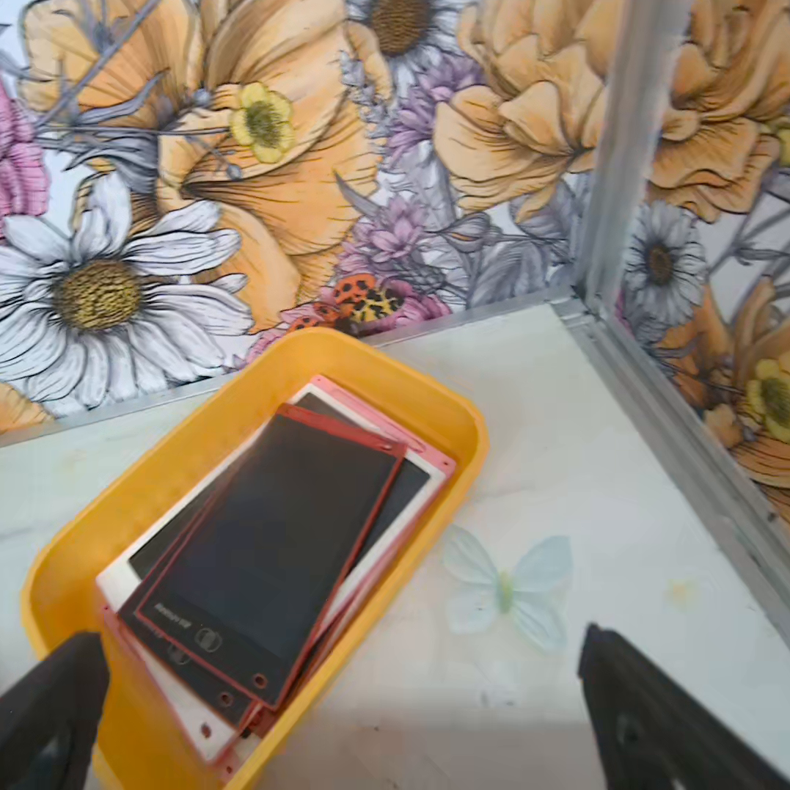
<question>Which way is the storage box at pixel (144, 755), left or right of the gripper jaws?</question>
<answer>left</answer>
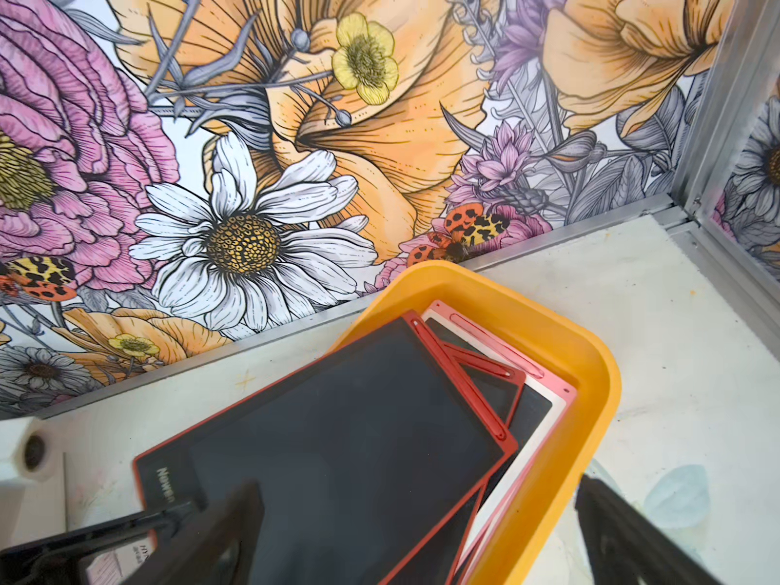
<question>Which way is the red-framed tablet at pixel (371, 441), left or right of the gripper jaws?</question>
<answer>left</answer>
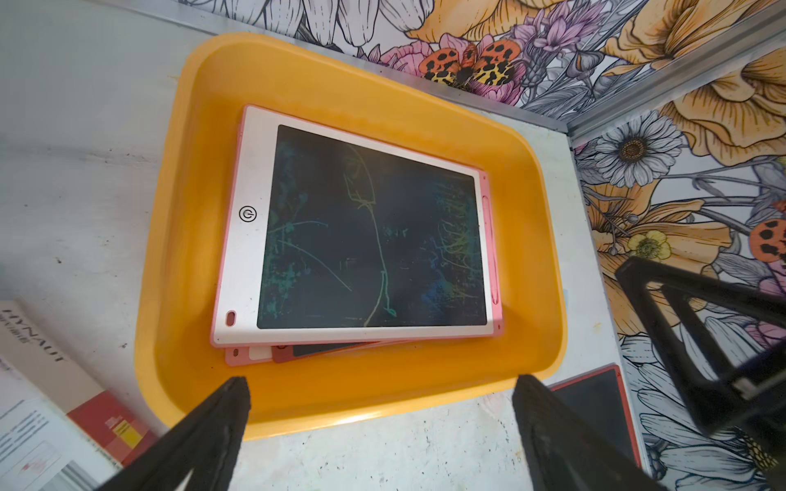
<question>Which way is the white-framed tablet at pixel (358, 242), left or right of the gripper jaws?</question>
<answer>left</answer>
